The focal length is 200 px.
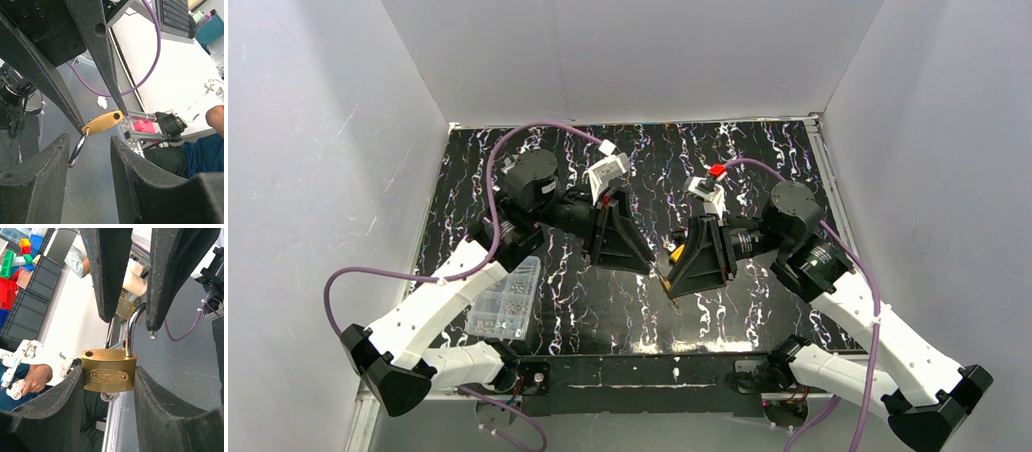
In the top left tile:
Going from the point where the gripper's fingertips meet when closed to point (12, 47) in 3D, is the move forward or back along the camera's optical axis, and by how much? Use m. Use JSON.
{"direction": "back", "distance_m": 0.021}

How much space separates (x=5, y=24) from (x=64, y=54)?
7.3 centimetres

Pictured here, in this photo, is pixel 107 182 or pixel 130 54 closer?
pixel 107 182

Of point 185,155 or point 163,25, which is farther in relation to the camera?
point 185,155

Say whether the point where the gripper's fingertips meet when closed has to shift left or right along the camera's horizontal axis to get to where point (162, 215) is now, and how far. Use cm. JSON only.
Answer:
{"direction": "right", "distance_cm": 2.9}

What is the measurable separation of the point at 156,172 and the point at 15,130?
499 mm

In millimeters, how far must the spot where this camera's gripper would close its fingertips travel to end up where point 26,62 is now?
71

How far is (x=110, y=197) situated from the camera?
2.045ft

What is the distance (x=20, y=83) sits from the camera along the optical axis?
0.456 meters

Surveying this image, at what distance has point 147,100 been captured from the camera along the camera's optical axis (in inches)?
105.08

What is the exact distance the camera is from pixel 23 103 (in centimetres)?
54.5

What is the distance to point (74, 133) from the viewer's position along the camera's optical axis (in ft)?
2.138

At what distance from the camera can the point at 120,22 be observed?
309.5 centimetres

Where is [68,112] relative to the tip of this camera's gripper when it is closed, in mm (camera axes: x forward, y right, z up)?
(19, -19, 19)

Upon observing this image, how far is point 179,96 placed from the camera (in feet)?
7.804

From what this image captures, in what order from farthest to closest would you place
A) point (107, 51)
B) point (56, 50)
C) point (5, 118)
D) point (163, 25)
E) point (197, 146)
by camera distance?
1. point (197, 146)
2. point (163, 25)
3. point (5, 118)
4. point (56, 50)
5. point (107, 51)

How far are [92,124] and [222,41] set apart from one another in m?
2.609

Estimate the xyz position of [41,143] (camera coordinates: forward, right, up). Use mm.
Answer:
(545, -197, -89)

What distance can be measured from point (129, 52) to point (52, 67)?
9.511 feet

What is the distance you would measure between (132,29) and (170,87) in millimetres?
1066

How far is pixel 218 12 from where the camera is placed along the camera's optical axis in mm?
2382

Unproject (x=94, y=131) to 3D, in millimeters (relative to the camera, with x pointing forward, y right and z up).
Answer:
(171, -15, -17)

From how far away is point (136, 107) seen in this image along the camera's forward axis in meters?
2.589

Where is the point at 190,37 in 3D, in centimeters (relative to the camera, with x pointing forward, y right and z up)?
(90.1, 33.5, 31.7)

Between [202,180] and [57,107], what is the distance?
65.1 centimetres

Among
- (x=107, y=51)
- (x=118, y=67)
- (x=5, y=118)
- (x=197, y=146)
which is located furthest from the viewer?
(x=118, y=67)

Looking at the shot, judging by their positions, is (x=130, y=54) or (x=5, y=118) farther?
(x=130, y=54)
